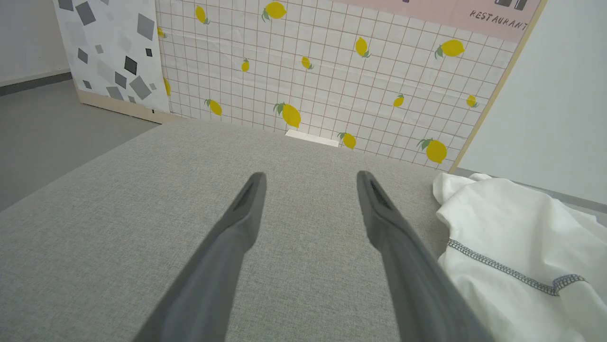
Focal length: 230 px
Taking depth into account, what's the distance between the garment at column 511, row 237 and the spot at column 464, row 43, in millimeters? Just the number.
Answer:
741
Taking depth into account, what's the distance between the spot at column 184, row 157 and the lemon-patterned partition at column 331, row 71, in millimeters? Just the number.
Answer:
667
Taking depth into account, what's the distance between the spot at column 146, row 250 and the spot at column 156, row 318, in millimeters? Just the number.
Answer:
196
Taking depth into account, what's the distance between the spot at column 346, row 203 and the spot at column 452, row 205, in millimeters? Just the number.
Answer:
119
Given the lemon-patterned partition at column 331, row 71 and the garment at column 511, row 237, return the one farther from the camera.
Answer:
lemon-patterned partition
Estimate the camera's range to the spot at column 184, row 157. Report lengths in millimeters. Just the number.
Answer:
344
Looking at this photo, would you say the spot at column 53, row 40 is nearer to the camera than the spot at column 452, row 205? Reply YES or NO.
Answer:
NO
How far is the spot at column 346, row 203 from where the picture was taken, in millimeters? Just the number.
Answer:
296
